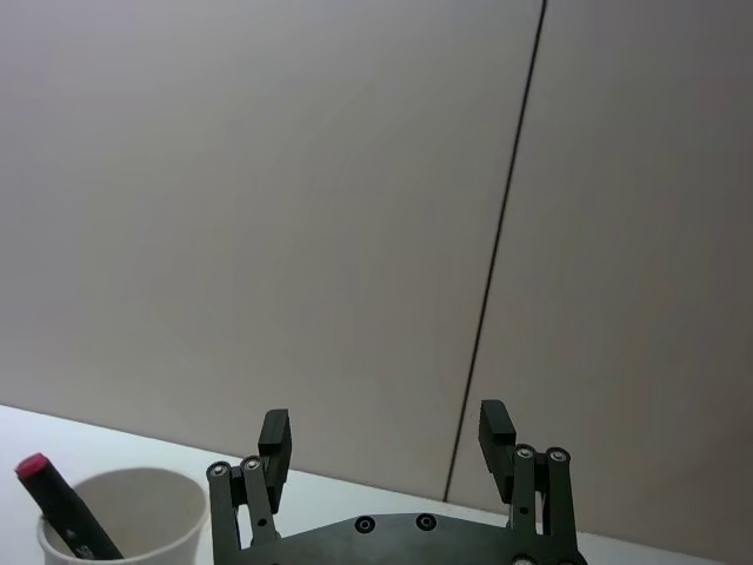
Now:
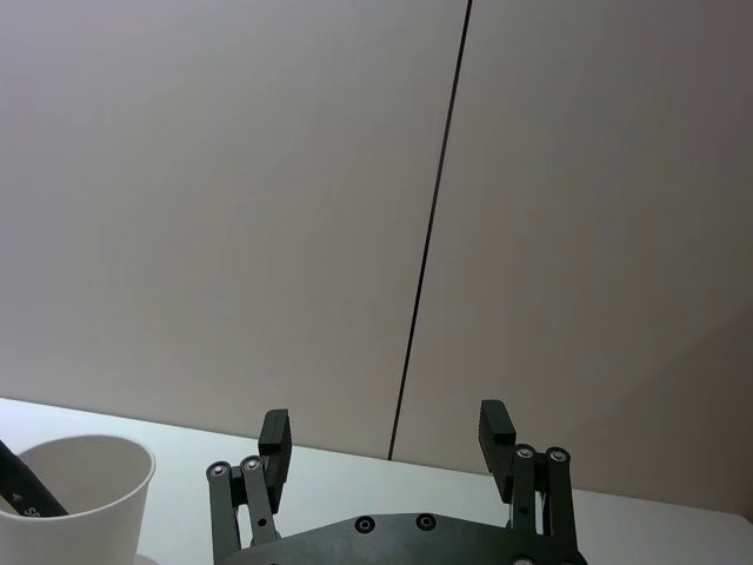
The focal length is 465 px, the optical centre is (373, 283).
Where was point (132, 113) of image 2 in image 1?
[193, 140]
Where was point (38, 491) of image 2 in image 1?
[92, 528]
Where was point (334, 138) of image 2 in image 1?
[394, 163]
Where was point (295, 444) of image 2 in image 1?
[344, 480]
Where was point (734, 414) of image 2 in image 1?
out of view
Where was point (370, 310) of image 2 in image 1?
[426, 341]
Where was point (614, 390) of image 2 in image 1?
[697, 437]
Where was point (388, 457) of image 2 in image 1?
[444, 498]
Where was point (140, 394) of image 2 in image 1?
[189, 421]
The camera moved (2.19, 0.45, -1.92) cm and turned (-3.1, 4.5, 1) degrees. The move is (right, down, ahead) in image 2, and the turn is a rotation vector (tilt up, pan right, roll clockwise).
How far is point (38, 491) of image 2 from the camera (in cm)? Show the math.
In image 1: (92, 528)
Lens distortion: small
With the camera's turn undone = (92, 528) rotated by (3.1, -4.5, -1) degrees = (53, 514)
Parallax in y = 514 - 491 = 23 px
Pixels from centre = 514 - 283 = 231 px
Depth = (focal length * move down - pixels from centre * move ahead) / parallax = (465 * 0.45 - 231 * (-1.92)) / 23 = (209.25 - (-443.52)) / 23 = 652.77 / 23 = 28.4 cm
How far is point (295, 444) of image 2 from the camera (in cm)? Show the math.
In image 1: (344, 480)
Lens distortion: small
With the camera's turn undone = (344, 480) rotated by (3.1, -4.5, -1) degrees = (311, 453)
Parallax in x = 311 - 295 = 16 px
Pixels from centre = 311 - 373 = -62 px
Depth = (focal length * move right - pixels from centre * move ahead) / parallax = (465 * 2.19 - (-62) * (-1.92)) / 16 = (1018.35 - 119.04) / 16 = 899.31 / 16 = 56.2 cm
